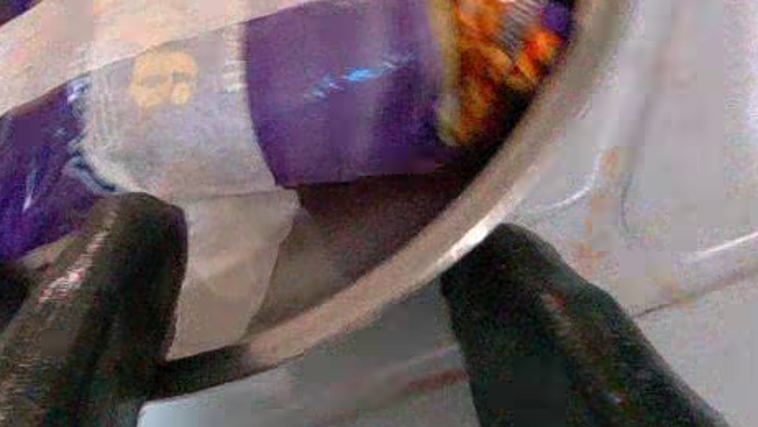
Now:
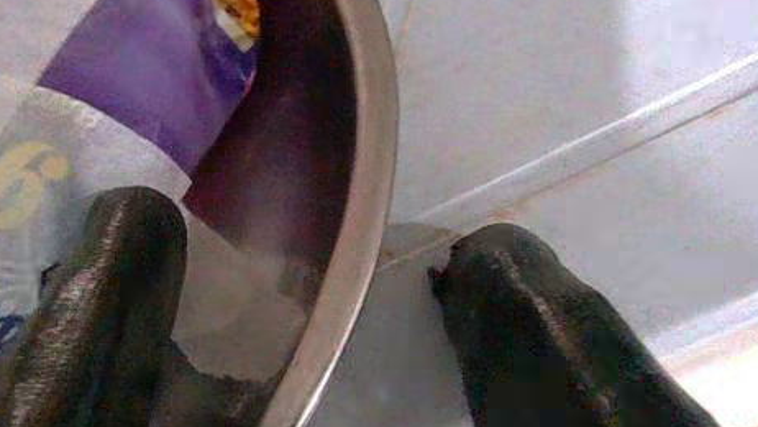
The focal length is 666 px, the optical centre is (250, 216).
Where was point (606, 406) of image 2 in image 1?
on the gripper
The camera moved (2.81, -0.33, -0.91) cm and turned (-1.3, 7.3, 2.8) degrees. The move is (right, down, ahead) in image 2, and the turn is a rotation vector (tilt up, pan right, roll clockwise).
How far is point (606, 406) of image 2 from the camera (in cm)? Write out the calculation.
Same point in image 1: it moves with the camera, so can't triangulate
Depth ≈ 6.3 cm
